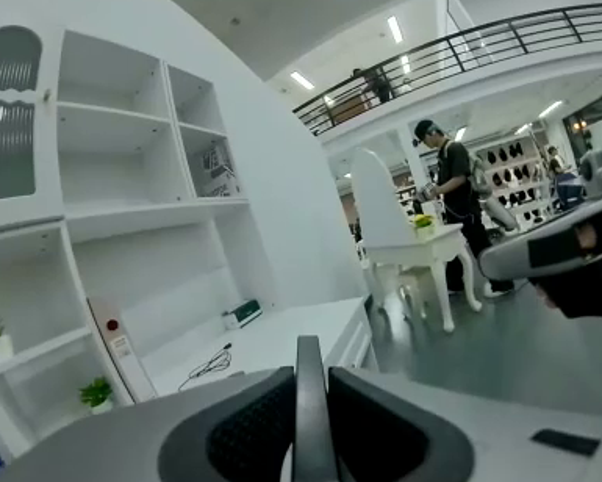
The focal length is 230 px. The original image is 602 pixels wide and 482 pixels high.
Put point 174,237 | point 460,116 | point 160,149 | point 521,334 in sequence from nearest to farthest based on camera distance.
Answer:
1. point 160,149
2. point 174,237
3. point 521,334
4. point 460,116

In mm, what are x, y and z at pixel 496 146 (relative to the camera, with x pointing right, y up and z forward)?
(3953, 1984, 3785)

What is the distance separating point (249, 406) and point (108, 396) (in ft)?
2.32

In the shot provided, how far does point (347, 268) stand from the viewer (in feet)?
8.27

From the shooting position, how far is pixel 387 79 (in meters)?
4.29

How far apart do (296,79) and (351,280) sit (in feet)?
17.18

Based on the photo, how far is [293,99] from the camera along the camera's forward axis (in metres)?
5.37

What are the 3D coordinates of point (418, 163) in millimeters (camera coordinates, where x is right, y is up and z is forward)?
(2245, 1514, 4147)

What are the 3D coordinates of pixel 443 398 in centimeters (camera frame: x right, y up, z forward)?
(4.8, -5.3, 6.3)

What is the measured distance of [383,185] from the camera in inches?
71.48

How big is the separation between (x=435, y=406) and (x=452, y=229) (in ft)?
6.46

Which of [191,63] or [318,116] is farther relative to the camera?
[318,116]

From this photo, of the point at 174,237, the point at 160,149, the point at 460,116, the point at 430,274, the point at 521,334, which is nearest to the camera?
the point at 160,149

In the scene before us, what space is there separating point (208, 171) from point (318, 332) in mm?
844

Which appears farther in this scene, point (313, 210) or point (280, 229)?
point (313, 210)

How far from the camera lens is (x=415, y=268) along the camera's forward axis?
2.17 meters

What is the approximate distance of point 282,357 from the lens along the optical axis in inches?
23.35

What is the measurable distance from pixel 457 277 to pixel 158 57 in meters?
2.84

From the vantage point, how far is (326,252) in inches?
84.70

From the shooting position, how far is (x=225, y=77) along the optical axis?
1546 millimetres

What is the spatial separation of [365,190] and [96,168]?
6.400 ft

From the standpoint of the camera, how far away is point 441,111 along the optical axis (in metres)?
3.75
